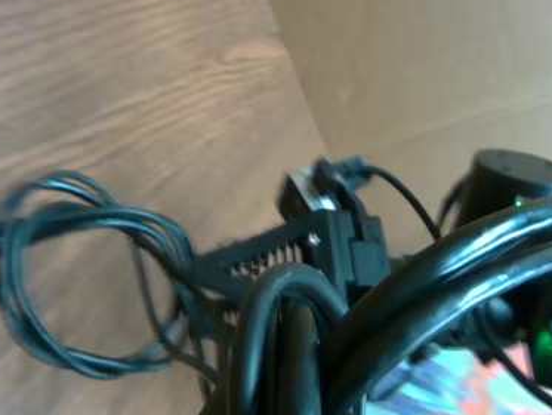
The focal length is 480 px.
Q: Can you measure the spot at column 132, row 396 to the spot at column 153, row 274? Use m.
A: 0.091 metres
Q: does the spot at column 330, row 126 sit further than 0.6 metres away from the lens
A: yes
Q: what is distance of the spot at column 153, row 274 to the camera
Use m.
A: 0.378 metres
